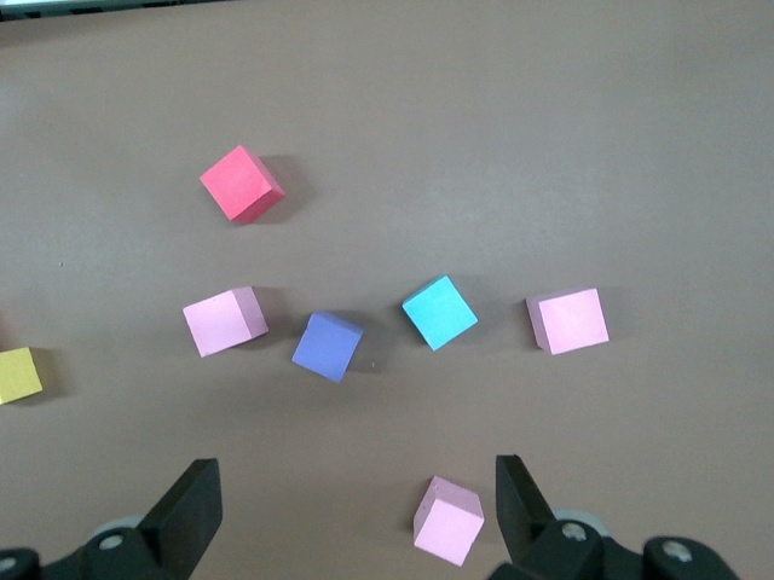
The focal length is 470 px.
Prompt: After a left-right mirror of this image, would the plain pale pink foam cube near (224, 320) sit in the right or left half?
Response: right

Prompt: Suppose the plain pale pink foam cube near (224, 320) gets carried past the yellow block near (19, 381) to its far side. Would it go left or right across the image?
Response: left

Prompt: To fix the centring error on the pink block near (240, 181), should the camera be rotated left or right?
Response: left

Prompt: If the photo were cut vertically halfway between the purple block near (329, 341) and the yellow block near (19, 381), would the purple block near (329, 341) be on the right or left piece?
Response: right

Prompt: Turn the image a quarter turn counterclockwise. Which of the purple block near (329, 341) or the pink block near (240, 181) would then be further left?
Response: the pink block

